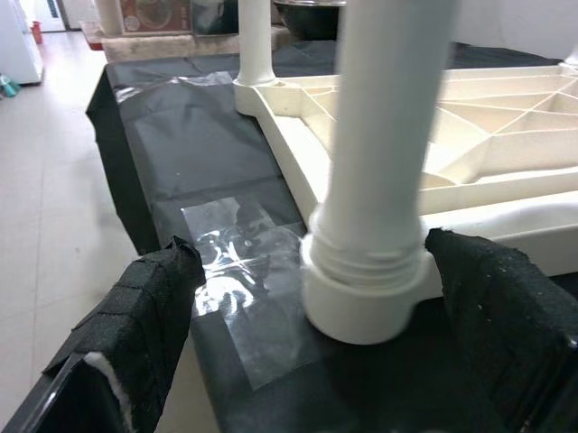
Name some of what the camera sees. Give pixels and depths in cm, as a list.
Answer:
- socket (360, 288): 15.8 cm

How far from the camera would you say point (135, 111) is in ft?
1.516

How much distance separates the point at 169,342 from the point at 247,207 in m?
0.195

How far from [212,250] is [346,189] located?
4.58 inches

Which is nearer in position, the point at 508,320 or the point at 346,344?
the point at 508,320

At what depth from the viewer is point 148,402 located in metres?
0.072

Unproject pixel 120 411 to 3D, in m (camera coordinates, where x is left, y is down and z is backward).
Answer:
(0.029, 0.034, -0.063)

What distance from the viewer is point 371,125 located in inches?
4.93

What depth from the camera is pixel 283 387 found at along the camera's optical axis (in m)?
0.153

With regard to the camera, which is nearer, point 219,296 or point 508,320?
point 508,320

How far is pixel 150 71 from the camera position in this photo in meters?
0.636

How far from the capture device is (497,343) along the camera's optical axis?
72mm

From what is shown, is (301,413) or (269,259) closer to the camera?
(301,413)

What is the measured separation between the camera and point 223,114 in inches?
17.52

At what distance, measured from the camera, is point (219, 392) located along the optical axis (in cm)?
15.5

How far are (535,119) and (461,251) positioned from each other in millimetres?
283

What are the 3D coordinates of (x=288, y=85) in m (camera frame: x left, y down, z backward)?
(0.002, -0.144, -0.417)

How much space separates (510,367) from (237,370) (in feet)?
0.389
